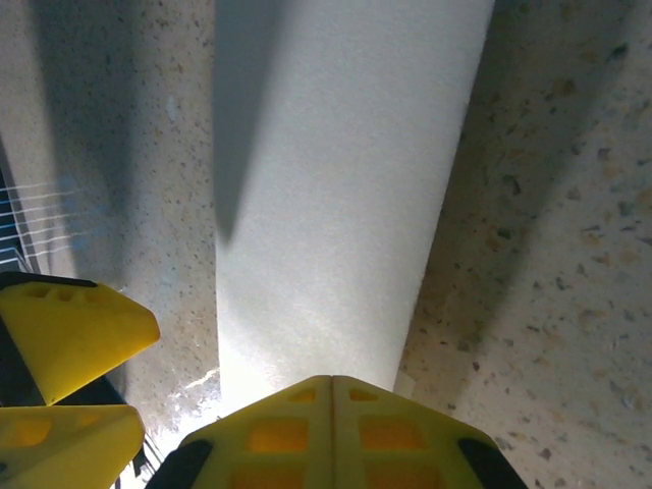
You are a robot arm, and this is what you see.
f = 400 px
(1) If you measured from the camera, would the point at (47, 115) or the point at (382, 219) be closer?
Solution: The point at (382, 219).
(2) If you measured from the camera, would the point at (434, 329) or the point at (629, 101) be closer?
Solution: The point at (629, 101).
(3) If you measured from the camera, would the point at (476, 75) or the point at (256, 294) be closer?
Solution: The point at (476, 75).
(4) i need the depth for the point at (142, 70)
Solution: 17.8 centimetres.
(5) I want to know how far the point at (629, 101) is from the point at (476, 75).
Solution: 2.7 centimetres.
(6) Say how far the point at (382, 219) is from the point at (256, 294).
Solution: 7.4 centimetres.
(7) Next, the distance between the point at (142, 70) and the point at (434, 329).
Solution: 16.8 centimetres.
